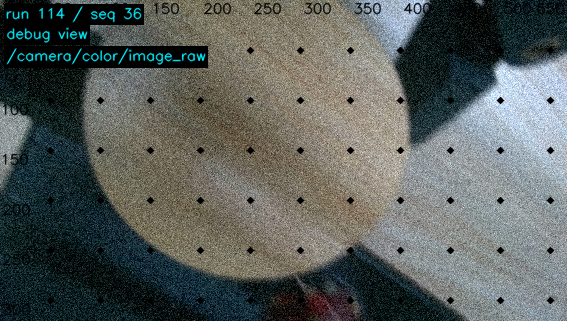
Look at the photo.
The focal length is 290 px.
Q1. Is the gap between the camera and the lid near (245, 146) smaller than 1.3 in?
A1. No

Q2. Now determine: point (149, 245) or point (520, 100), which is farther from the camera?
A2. Point (149, 245) is the more distant one.

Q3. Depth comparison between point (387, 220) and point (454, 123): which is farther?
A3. Looks like point (387, 220).

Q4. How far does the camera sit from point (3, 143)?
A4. The camera is 6.1 in from point (3, 143).

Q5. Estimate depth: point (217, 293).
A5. 6.8 in from the camera.

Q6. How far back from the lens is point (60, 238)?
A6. About 6.3 in from the camera.

